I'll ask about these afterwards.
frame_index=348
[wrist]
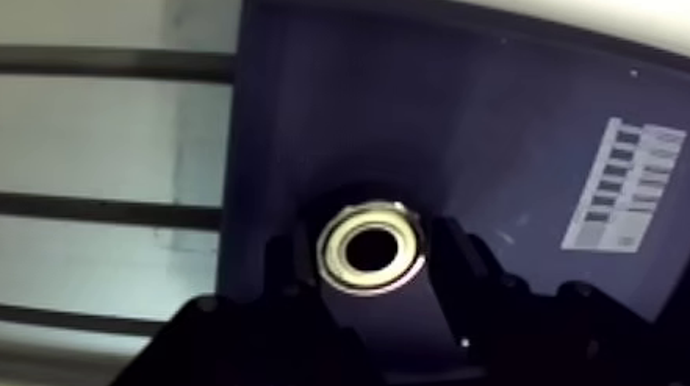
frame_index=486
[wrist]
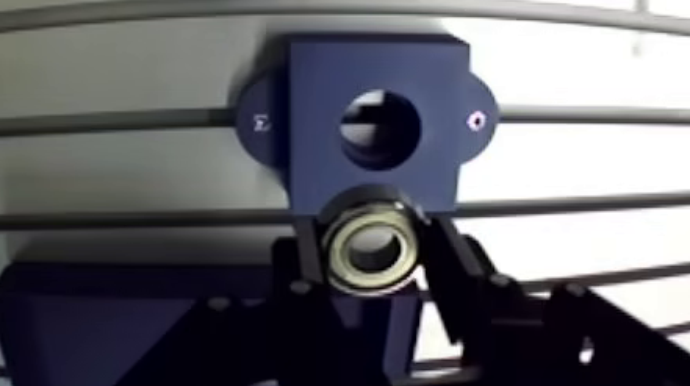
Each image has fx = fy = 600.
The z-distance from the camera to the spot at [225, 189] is 11 inches.
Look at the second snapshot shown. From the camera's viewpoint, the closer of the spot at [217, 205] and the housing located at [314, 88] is the housing located at [314, 88].
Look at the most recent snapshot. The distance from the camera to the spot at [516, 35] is 10 inches.
